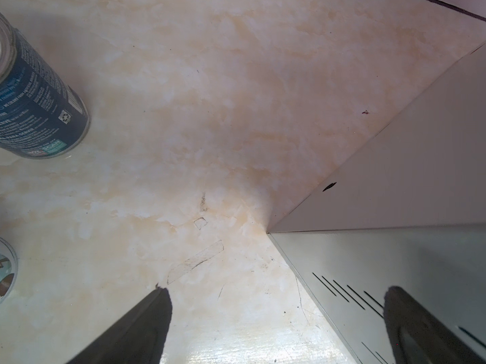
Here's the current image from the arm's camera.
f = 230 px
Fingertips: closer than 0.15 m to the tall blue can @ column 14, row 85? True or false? False.
